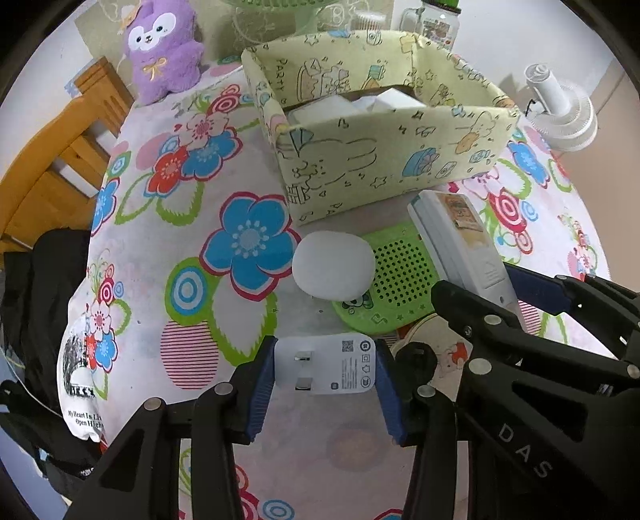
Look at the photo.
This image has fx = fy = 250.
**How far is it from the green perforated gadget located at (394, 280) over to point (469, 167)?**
13 cm.

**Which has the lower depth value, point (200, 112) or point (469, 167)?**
Point (469, 167).

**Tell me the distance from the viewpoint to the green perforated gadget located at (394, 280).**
17 cm.

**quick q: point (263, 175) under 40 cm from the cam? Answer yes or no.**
Yes.

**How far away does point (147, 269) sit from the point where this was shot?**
19 cm.

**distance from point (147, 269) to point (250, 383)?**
18 cm.

